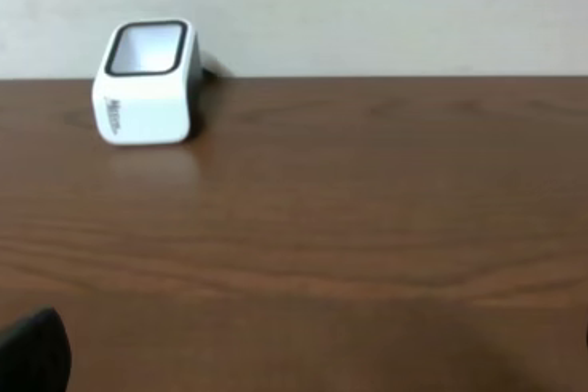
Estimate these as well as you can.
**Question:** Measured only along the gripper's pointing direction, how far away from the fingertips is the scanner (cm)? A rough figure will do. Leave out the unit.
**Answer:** 38

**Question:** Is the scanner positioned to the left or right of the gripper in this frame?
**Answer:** left

